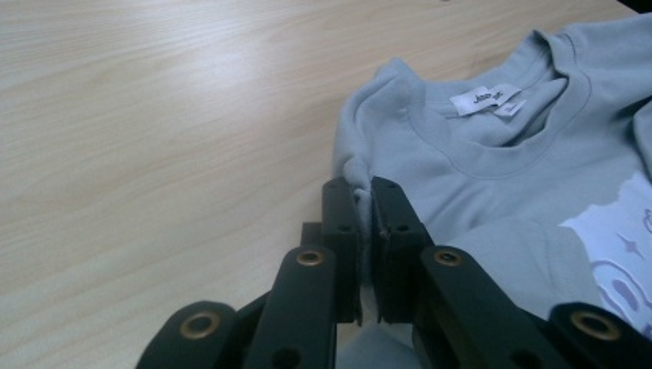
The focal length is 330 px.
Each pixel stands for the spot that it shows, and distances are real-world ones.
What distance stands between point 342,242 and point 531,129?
20.2cm

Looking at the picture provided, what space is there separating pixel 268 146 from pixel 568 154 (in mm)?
198

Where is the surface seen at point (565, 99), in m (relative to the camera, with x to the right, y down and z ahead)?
(0.161, -0.058, 0.223)

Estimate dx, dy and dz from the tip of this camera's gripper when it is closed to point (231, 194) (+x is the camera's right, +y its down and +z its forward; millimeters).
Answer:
(-57, -3, 55)

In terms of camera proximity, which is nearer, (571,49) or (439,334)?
(439,334)

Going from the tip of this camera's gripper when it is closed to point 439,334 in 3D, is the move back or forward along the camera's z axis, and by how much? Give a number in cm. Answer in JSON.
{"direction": "back", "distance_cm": 4.4}

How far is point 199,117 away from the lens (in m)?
0.192

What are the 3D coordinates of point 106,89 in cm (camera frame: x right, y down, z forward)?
(-12.7, -5.5, 19.1)

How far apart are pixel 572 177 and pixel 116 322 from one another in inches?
10.21

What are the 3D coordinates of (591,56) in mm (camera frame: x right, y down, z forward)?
(191, -93, 239)

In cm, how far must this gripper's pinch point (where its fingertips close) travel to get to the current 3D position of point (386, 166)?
6.9

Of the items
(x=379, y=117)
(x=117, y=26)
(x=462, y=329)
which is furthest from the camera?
(x=117, y=26)

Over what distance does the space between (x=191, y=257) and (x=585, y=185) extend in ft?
0.765

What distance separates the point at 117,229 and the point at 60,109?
3.28 inches

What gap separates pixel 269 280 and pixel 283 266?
83 mm

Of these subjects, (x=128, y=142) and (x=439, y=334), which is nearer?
(x=439, y=334)

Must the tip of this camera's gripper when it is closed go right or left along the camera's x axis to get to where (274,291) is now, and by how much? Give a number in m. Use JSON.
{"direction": "left", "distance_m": 0.019}

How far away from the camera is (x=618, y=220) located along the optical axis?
0.651 ft

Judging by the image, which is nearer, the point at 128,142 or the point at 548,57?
the point at 128,142

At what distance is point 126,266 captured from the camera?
0.141 metres

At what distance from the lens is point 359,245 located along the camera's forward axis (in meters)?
0.085

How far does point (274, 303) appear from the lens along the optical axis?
0.200 ft

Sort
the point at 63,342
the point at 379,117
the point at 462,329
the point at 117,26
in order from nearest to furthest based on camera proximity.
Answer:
1. the point at 462,329
2. the point at 63,342
3. the point at 379,117
4. the point at 117,26

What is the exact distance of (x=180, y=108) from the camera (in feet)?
0.636

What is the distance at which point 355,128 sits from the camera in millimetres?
161

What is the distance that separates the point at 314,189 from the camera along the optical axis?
0.179 meters

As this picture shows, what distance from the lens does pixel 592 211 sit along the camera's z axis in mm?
198
